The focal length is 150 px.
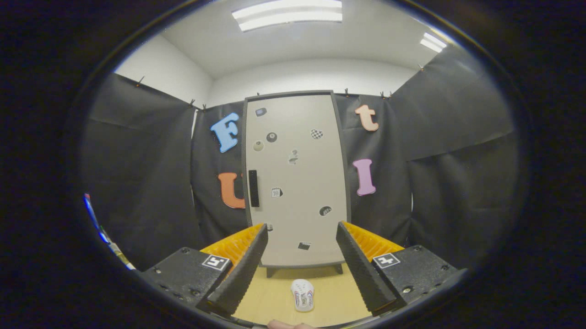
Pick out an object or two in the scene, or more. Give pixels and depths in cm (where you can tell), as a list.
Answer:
- shoe cabinet [296,183]: 51.8 cm
- dark handle [253,188]: 51.5 cm
- wooden floor [270,297]

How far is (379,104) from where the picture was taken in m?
1.123

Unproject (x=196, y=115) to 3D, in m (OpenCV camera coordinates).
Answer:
(-1.045, -0.654, 1.192)

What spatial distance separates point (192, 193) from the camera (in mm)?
1088

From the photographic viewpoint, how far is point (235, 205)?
1087mm

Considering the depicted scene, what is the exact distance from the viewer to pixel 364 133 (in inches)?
46.49

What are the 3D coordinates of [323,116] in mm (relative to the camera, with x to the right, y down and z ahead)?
(100, -236, 535)

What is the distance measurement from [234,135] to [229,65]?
5.425ft

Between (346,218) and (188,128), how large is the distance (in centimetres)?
150.4

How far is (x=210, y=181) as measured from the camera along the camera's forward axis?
3.800ft

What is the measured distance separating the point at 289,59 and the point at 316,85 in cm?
81.3

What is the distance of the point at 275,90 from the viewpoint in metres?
1.563

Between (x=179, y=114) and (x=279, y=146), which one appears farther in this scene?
(x=179, y=114)

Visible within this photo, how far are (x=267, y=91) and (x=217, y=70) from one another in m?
1.122

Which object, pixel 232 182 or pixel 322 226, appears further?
pixel 232 182

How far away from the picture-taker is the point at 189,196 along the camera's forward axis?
1.056 metres

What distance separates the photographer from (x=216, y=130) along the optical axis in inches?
46.71

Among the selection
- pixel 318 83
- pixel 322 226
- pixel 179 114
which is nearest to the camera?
pixel 322 226
